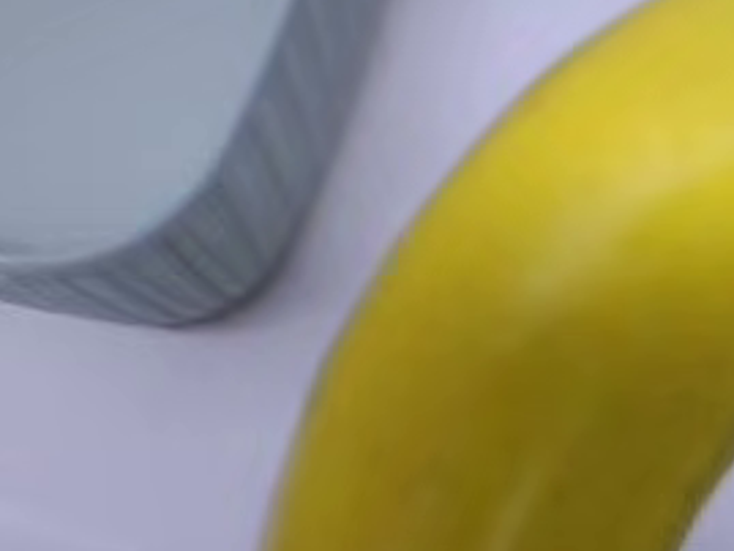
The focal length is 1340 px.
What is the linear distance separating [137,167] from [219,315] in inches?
1.71

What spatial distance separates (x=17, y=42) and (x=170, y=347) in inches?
3.54

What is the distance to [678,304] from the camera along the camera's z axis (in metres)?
0.083

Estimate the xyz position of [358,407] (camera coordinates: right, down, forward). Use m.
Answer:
(-0.001, 0.009, 0.091)

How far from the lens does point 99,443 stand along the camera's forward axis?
315 mm

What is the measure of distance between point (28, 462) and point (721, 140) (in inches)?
10.25

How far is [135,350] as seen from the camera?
32.1cm

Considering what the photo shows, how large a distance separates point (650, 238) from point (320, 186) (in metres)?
0.239

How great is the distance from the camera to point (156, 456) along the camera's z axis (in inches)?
12.31

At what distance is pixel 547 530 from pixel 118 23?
11.01 inches

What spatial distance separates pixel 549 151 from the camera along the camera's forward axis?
87 millimetres

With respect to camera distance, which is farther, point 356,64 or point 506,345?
point 356,64

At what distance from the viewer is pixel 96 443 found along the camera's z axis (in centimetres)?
31.5

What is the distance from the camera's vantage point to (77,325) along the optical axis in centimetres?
32.4

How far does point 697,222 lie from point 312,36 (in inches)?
7.36

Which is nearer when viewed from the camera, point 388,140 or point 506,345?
point 506,345

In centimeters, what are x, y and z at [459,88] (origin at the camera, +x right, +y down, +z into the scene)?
(2.3, -4.5, 32.9)

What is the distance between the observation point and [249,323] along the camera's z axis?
0.319 m

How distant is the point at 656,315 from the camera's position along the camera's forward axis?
3.26 inches

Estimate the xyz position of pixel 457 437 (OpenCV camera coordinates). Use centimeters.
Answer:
(0.6, 1.1, 8.6)
